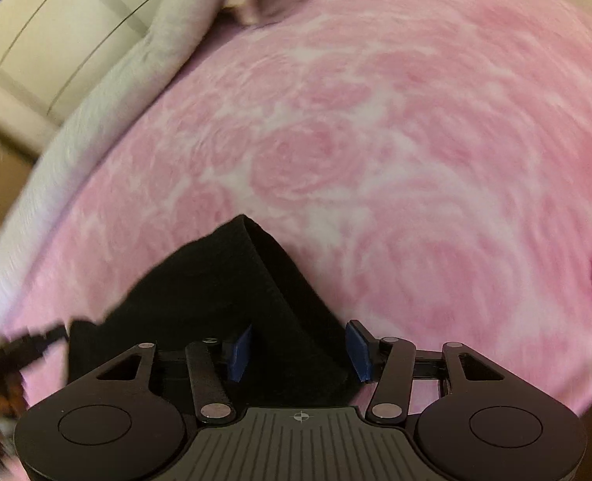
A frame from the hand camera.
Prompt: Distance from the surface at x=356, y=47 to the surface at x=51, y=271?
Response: The vector from the surface at x=51, y=271 to the surface at x=356, y=47 has a length of 87.8 centimetres.

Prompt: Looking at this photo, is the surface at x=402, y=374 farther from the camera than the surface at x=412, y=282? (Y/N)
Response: N.

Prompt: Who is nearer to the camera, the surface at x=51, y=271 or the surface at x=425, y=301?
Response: Between the surface at x=51, y=271 and the surface at x=425, y=301, the lens is nearest to the surface at x=425, y=301.

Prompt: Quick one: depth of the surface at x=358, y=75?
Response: In camera coordinates, the surface at x=358, y=75 has a depth of 29.1 centimetres.

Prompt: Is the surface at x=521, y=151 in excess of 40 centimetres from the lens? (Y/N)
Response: N.

